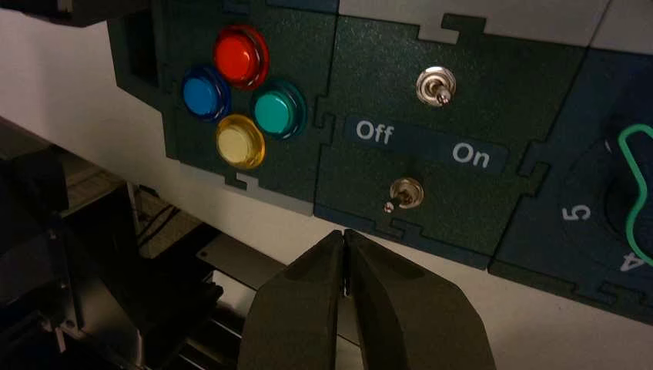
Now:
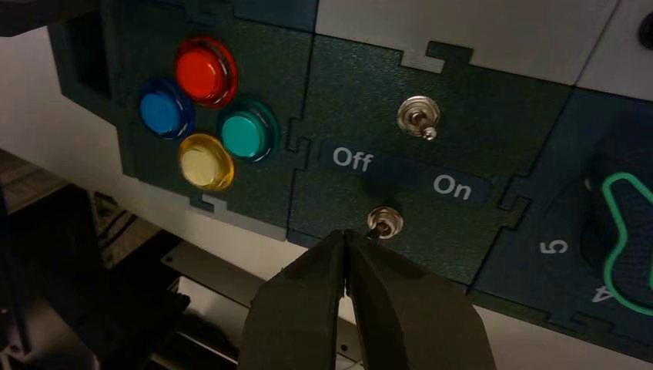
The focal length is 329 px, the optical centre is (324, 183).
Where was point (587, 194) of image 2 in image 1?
[608, 157]
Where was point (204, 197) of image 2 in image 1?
[238, 176]
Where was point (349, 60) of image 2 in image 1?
[370, 37]
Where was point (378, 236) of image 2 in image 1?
[398, 204]
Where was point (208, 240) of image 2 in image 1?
[240, 228]
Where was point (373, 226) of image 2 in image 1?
[394, 195]
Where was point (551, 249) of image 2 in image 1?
[574, 215]
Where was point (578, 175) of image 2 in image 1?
[597, 137]
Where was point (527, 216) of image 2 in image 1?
[546, 181]
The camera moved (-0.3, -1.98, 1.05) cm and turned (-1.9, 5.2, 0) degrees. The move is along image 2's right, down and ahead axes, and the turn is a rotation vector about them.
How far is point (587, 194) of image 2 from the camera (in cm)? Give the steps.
Match in image 1: (608, 157)
Lens distortion: small
With the camera's turn undone = (608, 157) rotated by (1.9, -5.2, 0) degrees = (560, 148)
Disparity in y = 148 - 194 = -46 px
Pixels from centre = 148 - 183 = -35 px
Depth = (focal length * move down - pixels from centre * move ahead) / disparity = (329 * (-1.98) - (-35) * 1.05) / (-46) = (-651.42 - (-36.75)) / (-46) = -614.67 / (-46) = 13.4 cm
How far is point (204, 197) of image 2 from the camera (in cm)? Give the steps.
Match in image 1: (238, 176)
Lens distortion: small
With the camera's turn undone = (238, 176) rotated by (1.9, -5.2, 0) degrees = (205, 165)
Disparity in y = 165 - 197 = -32 px
Pixels from centre = 165 - 183 = -18 px
Depth = (focal length * move down - pixels from centre * move ahead) / disparity = (329 * (-1.98) - (-18) * 1.05) / (-32) = (-651.42 - (-18.9)) / (-32) = -632.52 / (-32) = 19.8 cm
